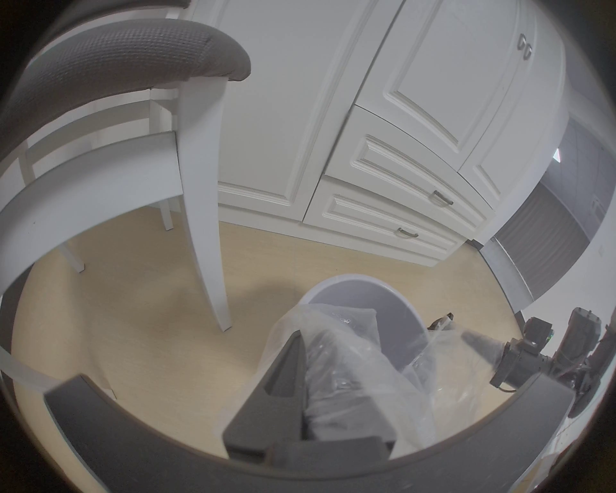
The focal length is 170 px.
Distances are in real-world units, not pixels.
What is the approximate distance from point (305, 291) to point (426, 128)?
0.55m

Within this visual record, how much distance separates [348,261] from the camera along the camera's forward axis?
0.61 metres

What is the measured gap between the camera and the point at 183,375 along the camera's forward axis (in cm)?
23.6

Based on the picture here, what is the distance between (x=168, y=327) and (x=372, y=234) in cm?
67.0

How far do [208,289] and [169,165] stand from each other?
152 mm

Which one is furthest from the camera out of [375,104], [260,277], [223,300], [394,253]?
[394,253]

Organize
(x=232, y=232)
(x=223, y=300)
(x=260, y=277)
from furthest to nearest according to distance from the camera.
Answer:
(x=232, y=232) → (x=260, y=277) → (x=223, y=300)

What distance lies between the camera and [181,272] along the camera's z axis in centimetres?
37.6

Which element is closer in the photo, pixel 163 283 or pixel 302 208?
pixel 163 283

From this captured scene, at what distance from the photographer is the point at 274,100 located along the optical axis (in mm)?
280

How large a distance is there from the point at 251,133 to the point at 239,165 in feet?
0.29

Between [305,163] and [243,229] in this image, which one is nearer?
[305,163]

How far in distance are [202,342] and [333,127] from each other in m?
0.56

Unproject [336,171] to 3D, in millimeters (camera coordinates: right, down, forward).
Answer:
(73, -192, 399)

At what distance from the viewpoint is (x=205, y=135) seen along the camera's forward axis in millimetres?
74

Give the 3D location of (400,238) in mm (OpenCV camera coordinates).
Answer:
(369, -33, 607)

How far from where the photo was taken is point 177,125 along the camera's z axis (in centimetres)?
6.1

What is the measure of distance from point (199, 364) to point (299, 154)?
527mm

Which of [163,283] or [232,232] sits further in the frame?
[232,232]

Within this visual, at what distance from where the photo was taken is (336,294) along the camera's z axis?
24.0 cm

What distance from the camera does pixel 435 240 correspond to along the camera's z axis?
61.5 cm

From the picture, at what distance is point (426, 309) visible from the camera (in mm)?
576

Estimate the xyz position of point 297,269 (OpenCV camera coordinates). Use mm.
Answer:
(-32, 70, 516)
